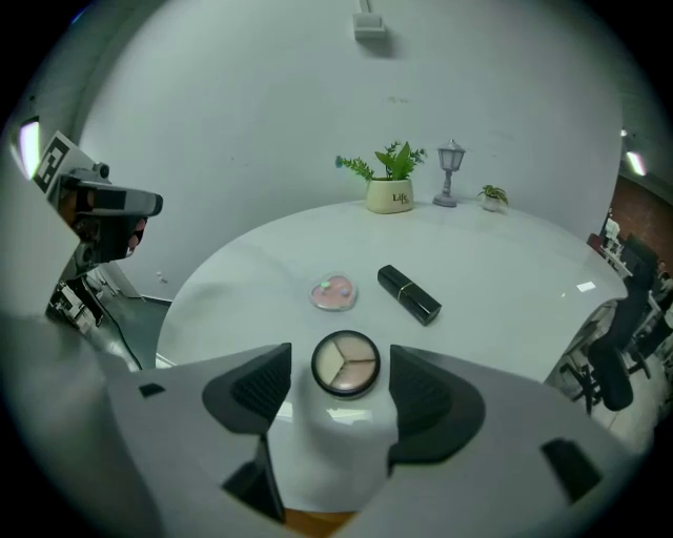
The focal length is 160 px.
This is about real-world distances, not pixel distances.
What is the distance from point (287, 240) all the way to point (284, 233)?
39 millimetres

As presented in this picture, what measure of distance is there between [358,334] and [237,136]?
705 mm

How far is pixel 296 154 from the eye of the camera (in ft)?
1.47

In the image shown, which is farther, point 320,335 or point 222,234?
point 222,234

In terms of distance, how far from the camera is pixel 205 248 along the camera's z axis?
70.6cm

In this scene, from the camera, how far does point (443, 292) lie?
162 mm

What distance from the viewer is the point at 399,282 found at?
0.16m

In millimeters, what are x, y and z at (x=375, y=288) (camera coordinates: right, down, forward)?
(41, 23, 181)

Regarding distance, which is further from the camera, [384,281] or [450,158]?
[450,158]

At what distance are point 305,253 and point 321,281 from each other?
82mm

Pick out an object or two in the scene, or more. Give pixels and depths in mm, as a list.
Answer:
- compact (345, 363): 103 mm
- lamp (451, 171): 357 mm
- plant (392, 174): 352 mm
- pink pot (333, 293): 176 mm
- lipstick (408, 293): 145 mm

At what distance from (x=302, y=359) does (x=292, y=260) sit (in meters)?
0.16

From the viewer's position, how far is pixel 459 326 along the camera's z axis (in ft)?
0.42

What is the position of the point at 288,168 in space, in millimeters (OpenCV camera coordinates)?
(-177, -342, 477)

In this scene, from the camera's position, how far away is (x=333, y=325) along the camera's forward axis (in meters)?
0.15

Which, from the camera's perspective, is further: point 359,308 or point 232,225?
point 232,225

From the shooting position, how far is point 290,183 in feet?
1.66

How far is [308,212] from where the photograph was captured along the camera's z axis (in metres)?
0.45
